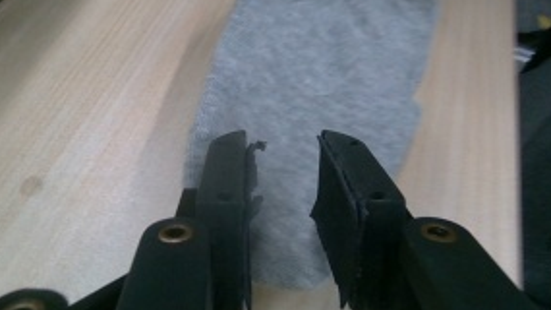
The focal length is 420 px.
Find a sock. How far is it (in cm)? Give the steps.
Position in the image: (327, 53)
Endpoints: (211, 69), (407, 146)
Span in the image = sqrt((407 - 211)^2 + (146 - 69)^2) = 211 px
Actual span: about 7.3 cm
Depth = focal length * actual span / span in the image = 420 * 7.3 / 211 = 14.5 cm
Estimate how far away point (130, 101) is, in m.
0.142
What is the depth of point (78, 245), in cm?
11.7
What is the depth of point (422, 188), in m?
0.143
